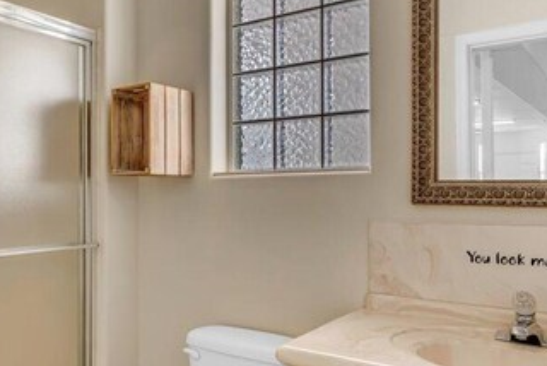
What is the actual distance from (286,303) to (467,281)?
0.62 meters

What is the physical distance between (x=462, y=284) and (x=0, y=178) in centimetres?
159

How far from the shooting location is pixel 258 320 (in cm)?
202

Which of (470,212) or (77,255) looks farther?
(77,255)

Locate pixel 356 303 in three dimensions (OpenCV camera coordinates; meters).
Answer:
(0.27, 0.41, 1.84)

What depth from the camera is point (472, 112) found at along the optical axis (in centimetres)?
174

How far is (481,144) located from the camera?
1.72 metres

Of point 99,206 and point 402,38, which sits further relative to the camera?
point 99,206

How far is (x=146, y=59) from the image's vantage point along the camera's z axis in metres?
2.38

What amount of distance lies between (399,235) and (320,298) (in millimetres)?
350

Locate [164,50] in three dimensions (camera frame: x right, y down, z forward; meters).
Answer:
(-0.46, -0.55, 2.32)

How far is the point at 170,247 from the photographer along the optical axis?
2262 millimetres

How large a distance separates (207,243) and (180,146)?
1.31ft

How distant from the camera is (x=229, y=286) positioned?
6.87ft

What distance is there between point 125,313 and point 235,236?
637 millimetres

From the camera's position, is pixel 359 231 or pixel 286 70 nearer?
pixel 359 231

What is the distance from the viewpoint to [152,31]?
236 cm

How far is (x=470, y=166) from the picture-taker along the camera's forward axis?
1.73 m

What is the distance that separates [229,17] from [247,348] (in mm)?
1316

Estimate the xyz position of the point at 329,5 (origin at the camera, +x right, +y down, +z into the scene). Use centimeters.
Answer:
(19, -64, 214)

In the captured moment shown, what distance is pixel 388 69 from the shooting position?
73.5 inches
